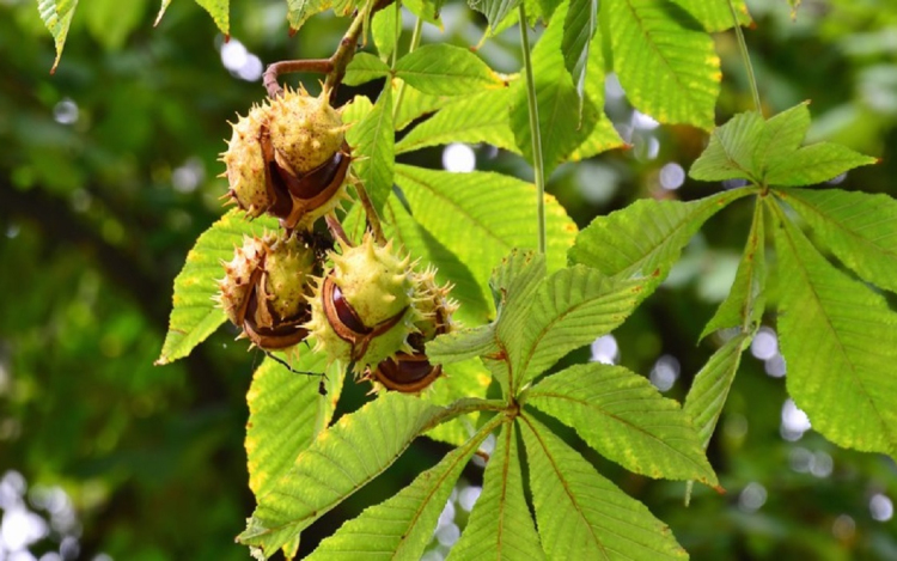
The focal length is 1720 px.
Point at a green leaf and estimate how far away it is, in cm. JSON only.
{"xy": [337, 467], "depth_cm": 63.1}
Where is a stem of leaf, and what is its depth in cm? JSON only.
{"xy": [534, 129], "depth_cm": 75.2}
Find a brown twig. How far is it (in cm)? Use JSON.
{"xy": [293, 67], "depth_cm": 73.2}
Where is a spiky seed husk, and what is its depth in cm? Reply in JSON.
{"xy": [368, 302], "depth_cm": 67.6}
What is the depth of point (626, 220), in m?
0.708
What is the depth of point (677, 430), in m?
0.651
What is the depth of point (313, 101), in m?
0.711
